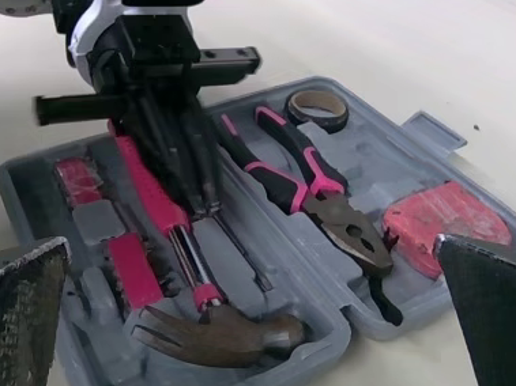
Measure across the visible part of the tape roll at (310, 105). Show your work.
Physical size ≈ 4.2 cm
Edges: (288, 98), (347, 117)
Apparent size = √((347 - 288)² + (117 - 98)²) = 62 px
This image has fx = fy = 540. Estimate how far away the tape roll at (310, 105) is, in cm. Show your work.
Depth = focal length · physical size / apparent size = 540 · 4.2 / 62 = 36.6 cm
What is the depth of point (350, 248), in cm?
27.0
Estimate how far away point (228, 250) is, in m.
0.28
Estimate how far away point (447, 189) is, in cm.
29.5
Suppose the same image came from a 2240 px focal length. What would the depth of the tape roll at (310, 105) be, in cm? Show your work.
Depth = focal length · physical size / apparent size = 2240 · 4.2 / 62 = 151.7 cm
